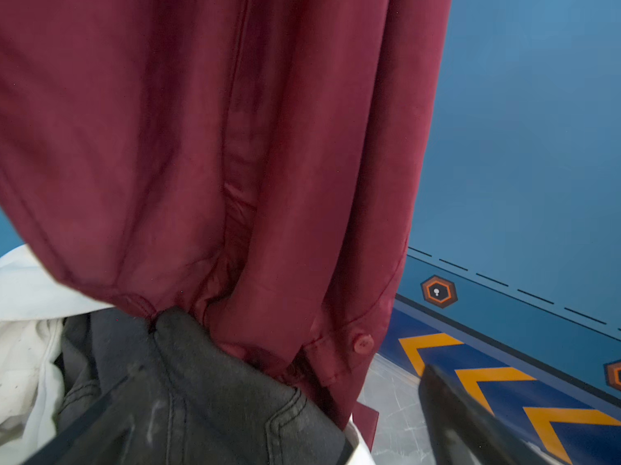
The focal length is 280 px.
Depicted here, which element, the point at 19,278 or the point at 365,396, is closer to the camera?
the point at 19,278

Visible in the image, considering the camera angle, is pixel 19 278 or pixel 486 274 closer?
pixel 19 278

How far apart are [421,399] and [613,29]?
350mm

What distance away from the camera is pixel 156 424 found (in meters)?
0.13

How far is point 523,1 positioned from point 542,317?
322mm

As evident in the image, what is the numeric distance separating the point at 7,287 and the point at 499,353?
21.95 inches

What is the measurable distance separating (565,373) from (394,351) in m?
0.21

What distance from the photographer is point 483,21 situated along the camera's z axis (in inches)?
11.67

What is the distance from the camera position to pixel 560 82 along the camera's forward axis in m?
0.28

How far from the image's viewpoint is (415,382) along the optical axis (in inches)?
16.65

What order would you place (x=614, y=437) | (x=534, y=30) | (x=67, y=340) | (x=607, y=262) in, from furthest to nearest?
(x=614, y=437) → (x=607, y=262) → (x=534, y=30) → (x=67, y=340)

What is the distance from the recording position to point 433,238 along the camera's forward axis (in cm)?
39.2

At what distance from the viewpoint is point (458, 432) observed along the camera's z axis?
8.2 centimetres

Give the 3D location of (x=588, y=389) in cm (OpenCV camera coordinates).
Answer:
(32.3, 17.1, 35.9)

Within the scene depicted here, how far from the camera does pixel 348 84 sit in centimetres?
9.3

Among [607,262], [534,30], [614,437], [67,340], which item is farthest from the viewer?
[614,437]

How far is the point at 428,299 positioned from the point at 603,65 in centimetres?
29.4

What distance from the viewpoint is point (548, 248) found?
333 millimetres

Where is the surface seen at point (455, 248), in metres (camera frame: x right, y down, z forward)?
(0.189, 0.019, 0.382)

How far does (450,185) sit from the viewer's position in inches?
14.20

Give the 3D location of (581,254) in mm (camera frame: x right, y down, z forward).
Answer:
(286, 22, 320)

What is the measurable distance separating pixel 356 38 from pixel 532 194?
0.33 m
